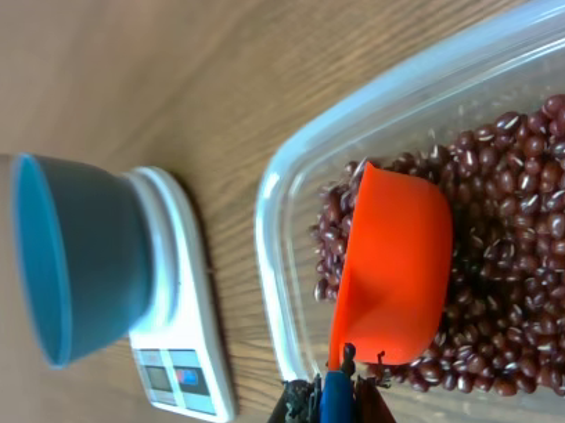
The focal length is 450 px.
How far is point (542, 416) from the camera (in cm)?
17.9
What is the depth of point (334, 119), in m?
0.14
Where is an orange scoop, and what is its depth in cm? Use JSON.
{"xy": [395, 277], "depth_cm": 12.1}
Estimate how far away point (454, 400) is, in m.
0.21
